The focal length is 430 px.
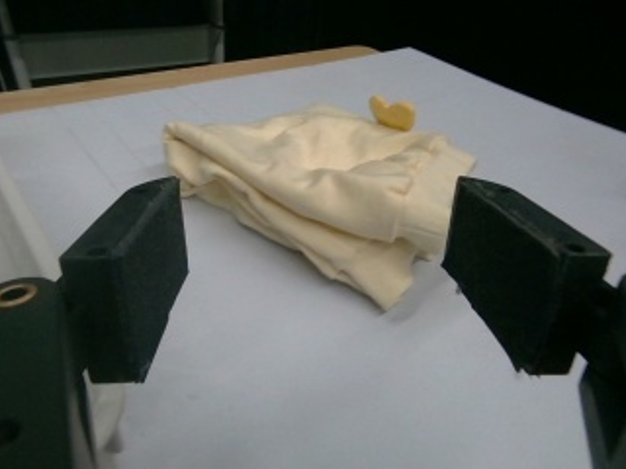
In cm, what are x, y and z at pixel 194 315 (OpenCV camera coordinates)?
(-6.2, 4.2, 21.8)

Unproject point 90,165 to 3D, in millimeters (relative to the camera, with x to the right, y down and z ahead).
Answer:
(-169, -53, 314)

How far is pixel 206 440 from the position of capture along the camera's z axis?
17.0 cm

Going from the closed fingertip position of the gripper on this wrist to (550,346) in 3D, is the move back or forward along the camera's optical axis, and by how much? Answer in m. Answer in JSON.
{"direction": "back", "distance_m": 0.027}

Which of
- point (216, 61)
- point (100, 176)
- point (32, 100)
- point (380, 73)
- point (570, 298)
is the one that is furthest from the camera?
point (216, 61)

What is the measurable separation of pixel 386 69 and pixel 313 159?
337 mm

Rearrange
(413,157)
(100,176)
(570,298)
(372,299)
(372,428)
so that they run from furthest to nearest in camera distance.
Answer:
1. (100,176)
2. (413,157)
3. (372,299)
4. (372,428)
5. (570,298)

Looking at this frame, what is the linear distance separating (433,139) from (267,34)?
1.74 metres

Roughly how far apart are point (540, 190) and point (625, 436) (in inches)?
14.10

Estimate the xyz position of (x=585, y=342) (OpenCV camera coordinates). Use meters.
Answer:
(0.049, 0.020, 0.079)

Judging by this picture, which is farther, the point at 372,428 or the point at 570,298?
the point at 372,428

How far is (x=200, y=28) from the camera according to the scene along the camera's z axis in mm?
1648

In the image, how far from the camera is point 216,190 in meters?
0.29

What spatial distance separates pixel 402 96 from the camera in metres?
0.51

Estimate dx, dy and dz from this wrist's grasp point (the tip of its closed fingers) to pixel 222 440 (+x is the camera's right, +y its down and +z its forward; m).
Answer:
(-0.038, 0.089, 0.063)

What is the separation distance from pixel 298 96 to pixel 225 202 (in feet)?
0.76

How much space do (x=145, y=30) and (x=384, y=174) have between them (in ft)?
5.32

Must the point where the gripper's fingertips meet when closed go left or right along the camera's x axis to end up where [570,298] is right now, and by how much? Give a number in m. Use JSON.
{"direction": "right", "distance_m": 0.046}

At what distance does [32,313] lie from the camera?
0.208 ft

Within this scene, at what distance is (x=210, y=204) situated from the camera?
29.6 centimetres

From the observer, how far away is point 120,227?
0.260ft

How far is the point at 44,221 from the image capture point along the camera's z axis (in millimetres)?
256

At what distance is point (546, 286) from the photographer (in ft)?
0.26

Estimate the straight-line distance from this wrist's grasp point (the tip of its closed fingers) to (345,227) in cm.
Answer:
12.6

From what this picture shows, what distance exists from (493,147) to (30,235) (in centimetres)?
41.9

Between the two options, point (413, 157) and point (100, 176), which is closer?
point (413, 157)

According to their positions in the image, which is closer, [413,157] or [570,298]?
[570,298]
